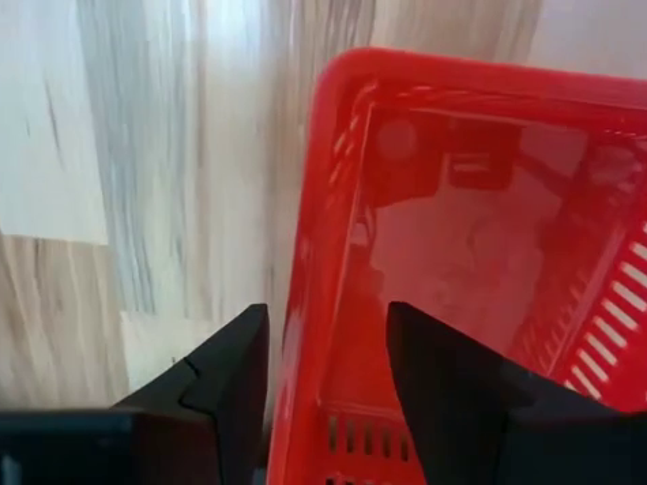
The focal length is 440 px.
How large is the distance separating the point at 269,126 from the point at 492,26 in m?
0.071

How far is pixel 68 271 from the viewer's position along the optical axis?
167 millimetres

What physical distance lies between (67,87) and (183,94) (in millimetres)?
39

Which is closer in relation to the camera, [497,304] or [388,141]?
[388,141]

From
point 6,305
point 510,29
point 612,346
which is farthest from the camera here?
point 6,305

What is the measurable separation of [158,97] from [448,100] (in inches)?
3.55

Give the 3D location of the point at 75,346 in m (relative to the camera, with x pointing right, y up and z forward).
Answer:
(-0.109, -0.046, 0.184)

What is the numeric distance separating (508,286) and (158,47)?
14.3 centimetres

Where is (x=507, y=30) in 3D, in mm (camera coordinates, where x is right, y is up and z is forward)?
(52, 60, 130)

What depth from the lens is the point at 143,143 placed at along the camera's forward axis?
0.145m

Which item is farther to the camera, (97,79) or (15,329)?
(15,329)

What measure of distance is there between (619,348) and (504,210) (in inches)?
2.29

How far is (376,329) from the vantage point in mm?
172

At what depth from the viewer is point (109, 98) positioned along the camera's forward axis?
13.9 centimetres

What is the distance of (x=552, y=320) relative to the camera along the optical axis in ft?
0.549

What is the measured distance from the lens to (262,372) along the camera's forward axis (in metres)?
0.089

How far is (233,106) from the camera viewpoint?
14.0 cm

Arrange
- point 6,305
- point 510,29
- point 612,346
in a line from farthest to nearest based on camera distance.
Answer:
point 6,305
point 612,346
point 510,29

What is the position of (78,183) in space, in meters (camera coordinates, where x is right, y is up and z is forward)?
(-0.088, 0.021, 0.151)

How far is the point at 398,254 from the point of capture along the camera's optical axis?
15.9 cm

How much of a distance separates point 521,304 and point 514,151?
0.057 m

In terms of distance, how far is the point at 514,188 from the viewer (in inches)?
5.79

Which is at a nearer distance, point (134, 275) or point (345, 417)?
point (134, 275)
